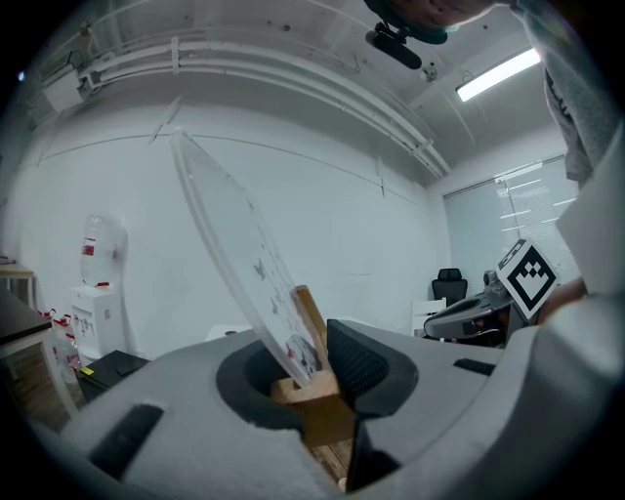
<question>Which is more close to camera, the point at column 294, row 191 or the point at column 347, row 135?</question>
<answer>the point at column 294, row 191</answer>
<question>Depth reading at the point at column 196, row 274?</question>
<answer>~0.80 m</answer>
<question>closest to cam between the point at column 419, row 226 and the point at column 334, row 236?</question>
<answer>the point at column 334, row 236</answer>
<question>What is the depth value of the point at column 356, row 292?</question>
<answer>~1.29 m</answer>
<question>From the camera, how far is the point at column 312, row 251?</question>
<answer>~1.16 m</answer>
